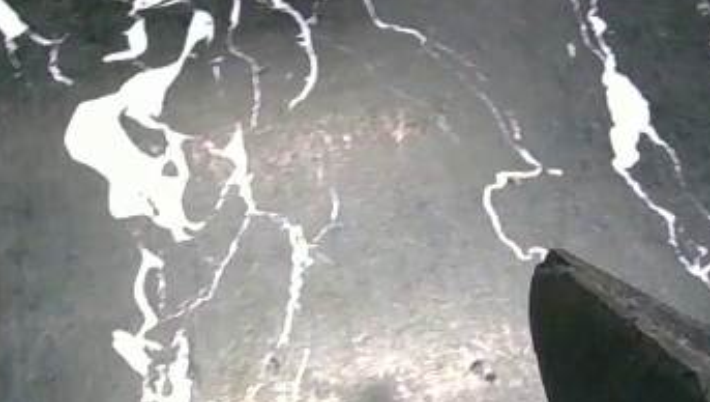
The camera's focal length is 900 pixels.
Find the distance between the point at column 67, row 247 and the camera. [centimetres] Answer in a sentence. The point at column 67, row 247 sits 18.9 cm from the camera.
I'd like the distance from the camera to the point at column 272, row 48. [centimetres] Answer in a sentence. The point at column 272, row 48 is at a depth of 21.9 cm.
The point at column 359, row 85 farther than the point at column 665, row 347 by? [centimetres] Answer in a sentence. The difference in camera distance, the point at column 359, row 85 minus the point at column 665, row 347, is 11.6 cm.
Based on this photo, what's the distance between the point at column 359, row 85 and the point at column 684, row 270? [centimetres] Answer in a sentence. In the real scene, the point at column 359, row 85 and the point at column 684, row 270 are separated by 8.9 cm, point to point.
Q: distance between the point at column 458, row 224 and the point at column 464, row 56? [centimetres] Answer in a sentence. In the real scene, the point at column 458, row 224 and the point at column 464, row 56 are separated by 4.6 cm, point to point.
Looking at this photo, what's the depth of the point at column 464, row 56? [centimetres] Answer in a sentence. The distance between the lens and the point at column 464, row 56 is 23.1 cm.
what is distance of the point at column 458, row 224 to the camera
[centimetres] Answer in a sentence. In this image, the depth of the point at column 458, row 224 is roughly 21.3 cm.
